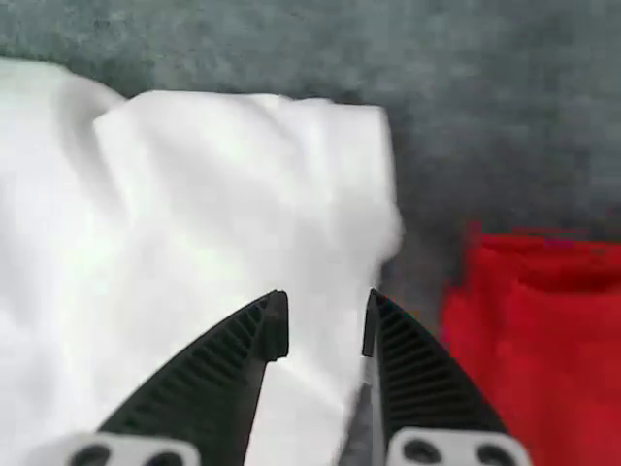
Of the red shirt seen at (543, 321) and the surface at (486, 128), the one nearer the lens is the red shirt seen at (543, 321).
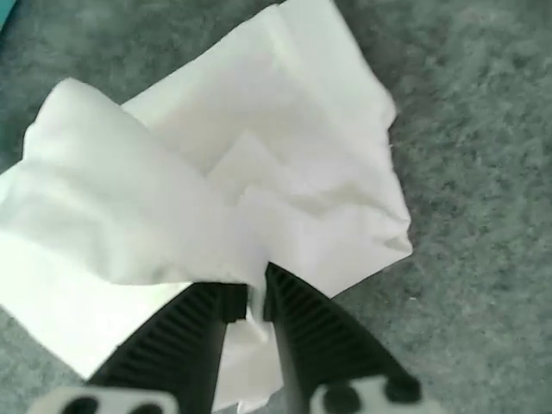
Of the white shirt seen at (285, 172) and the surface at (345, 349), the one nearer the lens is the surface at (345, 349).
